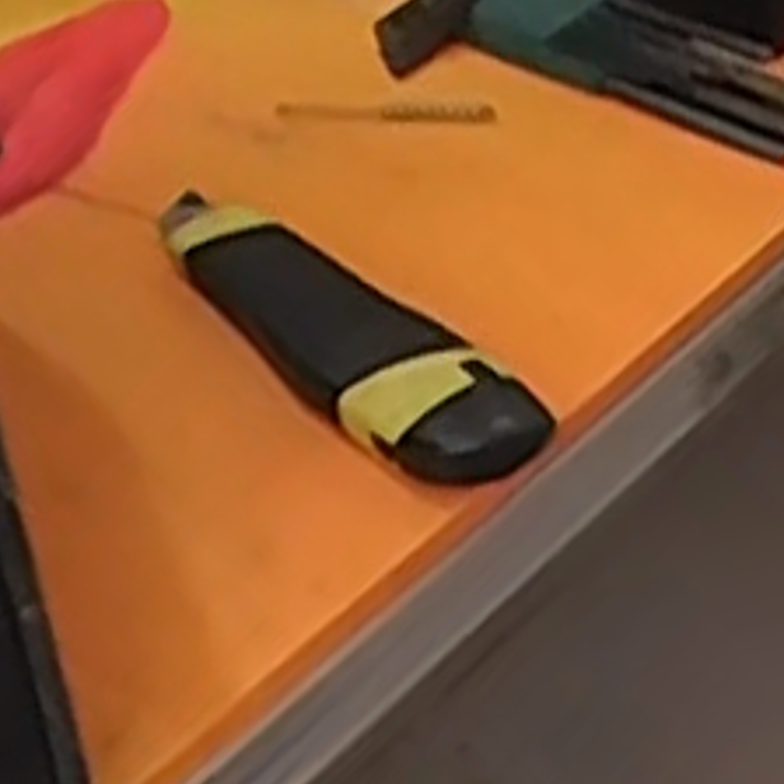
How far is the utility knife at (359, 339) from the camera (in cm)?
56.5
